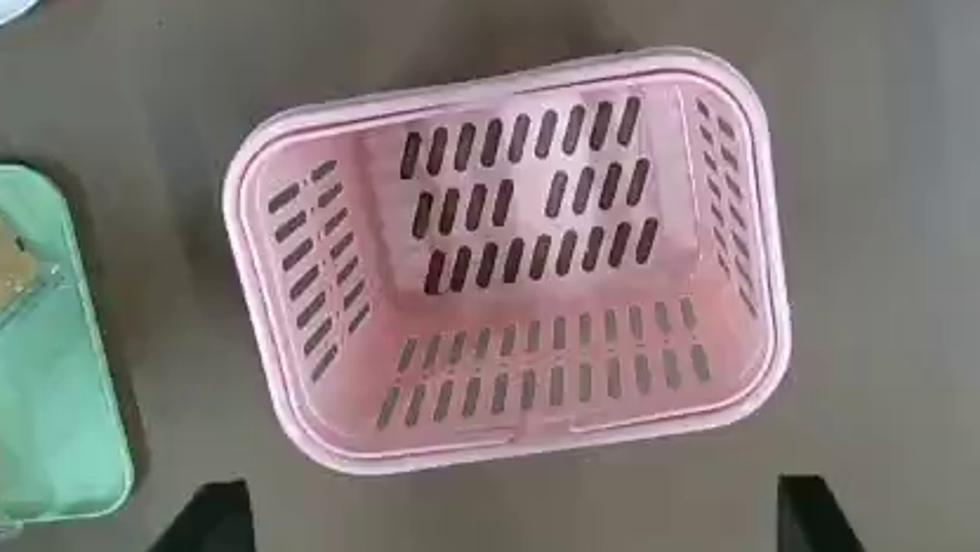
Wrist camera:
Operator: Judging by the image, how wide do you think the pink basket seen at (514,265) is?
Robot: 27.3 cm
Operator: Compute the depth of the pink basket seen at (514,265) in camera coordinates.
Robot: 62.4 cm
